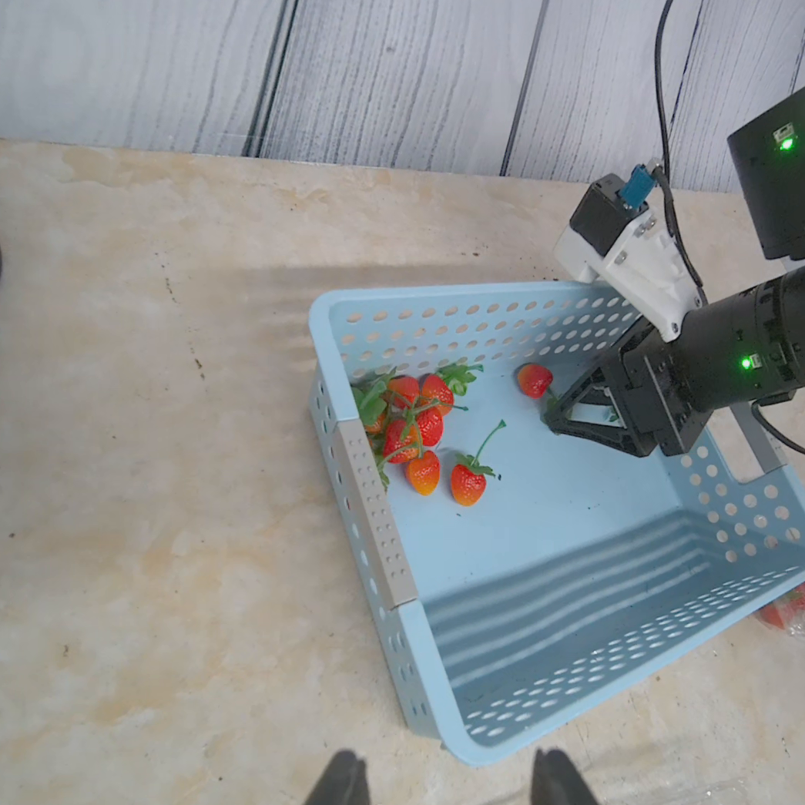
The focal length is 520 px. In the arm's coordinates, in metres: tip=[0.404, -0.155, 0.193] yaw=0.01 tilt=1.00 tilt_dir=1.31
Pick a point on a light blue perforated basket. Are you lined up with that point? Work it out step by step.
Light blue perforated basket: at (538, 595)
Spot straight below the gripper: (279, 754)
Offset right in the picture ≈ 0.147 m
Offset up in the picture ≈ 0.083 m
Picture right, in the arm's axes = (cos(yaw), sin(yaw)) = (cos(0.01), sin(0.01)) = (1.000, 0.010)
Picture up, in the arm's axes = (-sin(yaw), cos(yaw)) = (-0.010, 1.000)
Move = offset right · picture right + offset up · picture up = 0.147 · (1.000, 0.010) + 0.083 · (-0.010, 1.000) = (0.146, 0.084) m
Target = tip + move = (0.404, -0.155) + (0.146, 0.084) = (0.550, -0.071) m
Length of the move = √(0.146² + 0.084²) = 0.168 m
Lined up (within 0.02 m)? 0.168 ≥ 0.02, so no
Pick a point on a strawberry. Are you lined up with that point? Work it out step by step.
Strawberry: at (467, 477)
Spot straight below the gripper: (279, 754)
Offset right in the picture ≈ 0.089 m
Offset up in the picture ≈ 0.139 m
Picture right, in the arm's axes = (cos(yaw), sin(yaw)) = (cos(0.01), sin(0.01)) = (1.000, 0.010)
Picture up, in the arm's axes = (-sin(yaw), cos(yaw)) = (-0.010, 1.000)
Move = offset right · picture right + offset up · picture up = 0.089 · (1.000, 0.010) + 0.139 · (-0.010, 1.000) = (0.088, 0.140) m
Target = tip + move = (0.404, -0.155) + (0.088, 0.140) = (0.492, -0.015) m
Length of the move = √(0.088² + 0.140²) = 0.165 m
Lined up (within 0.02 m)? 0.165 ≥ 0.02, so no
